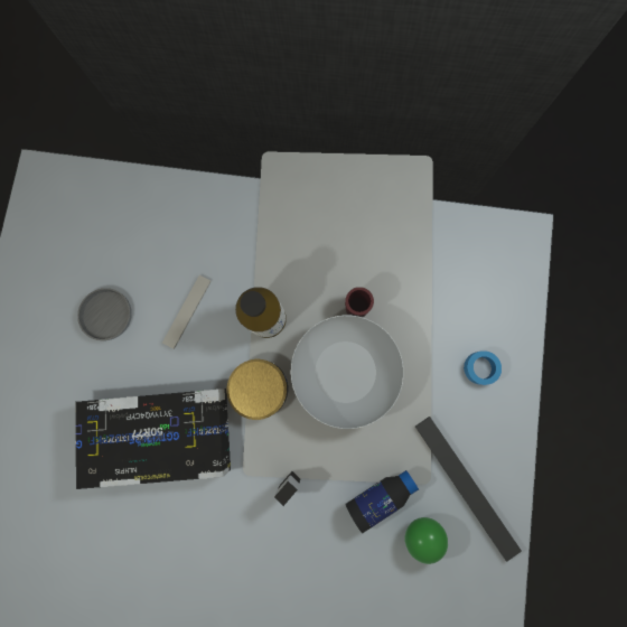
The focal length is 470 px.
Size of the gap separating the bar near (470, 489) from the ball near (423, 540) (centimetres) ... 5.0
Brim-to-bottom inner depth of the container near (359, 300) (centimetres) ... 5.2
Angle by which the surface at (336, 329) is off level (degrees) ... 53
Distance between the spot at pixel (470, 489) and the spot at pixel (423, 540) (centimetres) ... 10.3
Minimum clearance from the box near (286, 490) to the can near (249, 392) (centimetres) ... 8.3
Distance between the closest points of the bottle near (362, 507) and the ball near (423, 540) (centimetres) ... 2.3
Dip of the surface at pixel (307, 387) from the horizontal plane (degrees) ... 52
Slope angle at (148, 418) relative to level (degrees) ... 0
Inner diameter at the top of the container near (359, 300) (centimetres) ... 3.1
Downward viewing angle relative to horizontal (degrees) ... 81
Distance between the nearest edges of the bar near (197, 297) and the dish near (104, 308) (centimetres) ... 5.8
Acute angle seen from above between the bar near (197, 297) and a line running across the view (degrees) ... 63
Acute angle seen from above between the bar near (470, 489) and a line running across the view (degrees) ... 57
